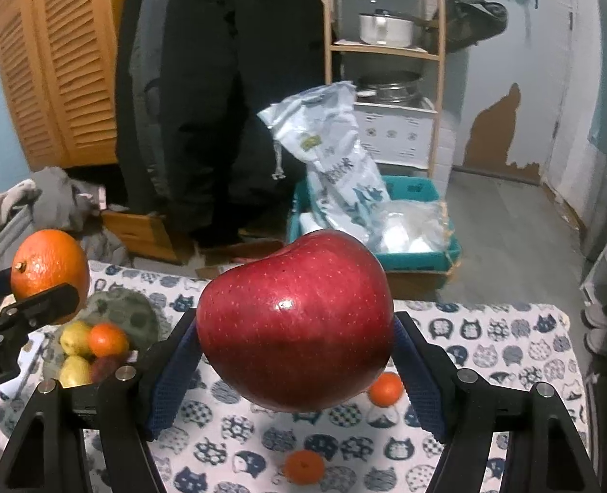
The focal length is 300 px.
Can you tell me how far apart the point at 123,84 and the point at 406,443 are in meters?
0.87

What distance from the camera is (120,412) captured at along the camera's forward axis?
0.06 meters

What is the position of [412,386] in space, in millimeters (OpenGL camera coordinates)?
(35, -46, -85)

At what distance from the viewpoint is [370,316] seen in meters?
0.09

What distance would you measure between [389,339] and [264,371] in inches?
1.70

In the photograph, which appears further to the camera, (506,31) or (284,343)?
(506,31)

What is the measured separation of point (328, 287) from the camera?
3.36 inches

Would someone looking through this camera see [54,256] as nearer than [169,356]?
No

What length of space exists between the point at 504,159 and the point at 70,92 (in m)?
2.05

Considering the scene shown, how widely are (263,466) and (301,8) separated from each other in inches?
37.99

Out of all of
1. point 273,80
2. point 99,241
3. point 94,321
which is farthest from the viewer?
point 99,241

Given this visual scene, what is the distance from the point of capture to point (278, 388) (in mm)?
82

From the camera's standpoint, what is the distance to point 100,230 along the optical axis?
0.93 metres

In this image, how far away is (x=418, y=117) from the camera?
0.65 m

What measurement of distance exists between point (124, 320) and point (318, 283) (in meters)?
0.49

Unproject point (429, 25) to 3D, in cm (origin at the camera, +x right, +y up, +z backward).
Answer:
(35.2, 60.2, -59.1)

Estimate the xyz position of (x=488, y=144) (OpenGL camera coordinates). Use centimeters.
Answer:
(104.8, 56.4, -136.8)

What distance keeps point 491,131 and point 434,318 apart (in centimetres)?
144.4

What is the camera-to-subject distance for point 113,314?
44.5 cm

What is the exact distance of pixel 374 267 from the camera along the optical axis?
98 mm

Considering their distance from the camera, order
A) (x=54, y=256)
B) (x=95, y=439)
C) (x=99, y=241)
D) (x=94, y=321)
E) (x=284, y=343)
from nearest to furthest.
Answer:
(x=284, y=343) < (x=54, y=256) < (x=95, y=439) < (x=94, y=321) < (x=99, y=241)

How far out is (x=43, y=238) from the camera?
0.13m

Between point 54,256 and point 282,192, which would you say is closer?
point 54,256
